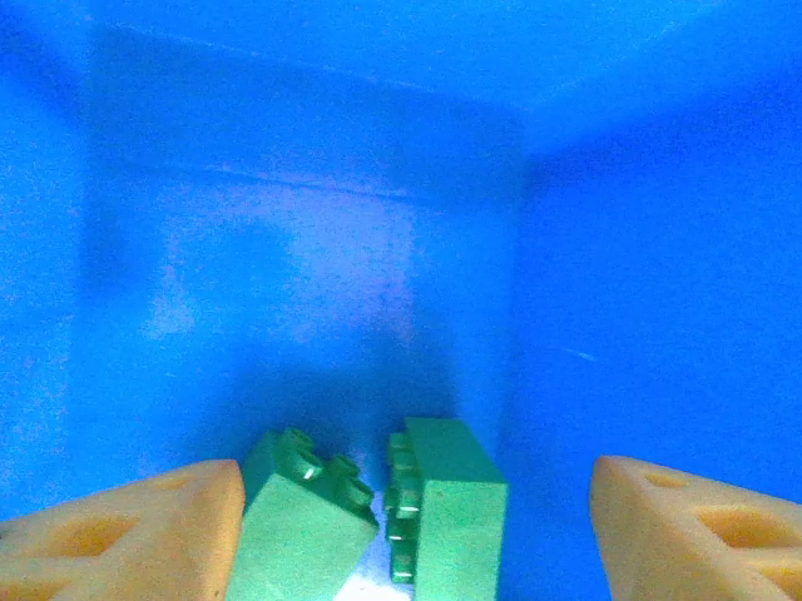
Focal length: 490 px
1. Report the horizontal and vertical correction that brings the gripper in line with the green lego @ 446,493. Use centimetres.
0.8 to the right / 1.9 down
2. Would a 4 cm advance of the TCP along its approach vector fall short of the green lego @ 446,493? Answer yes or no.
No
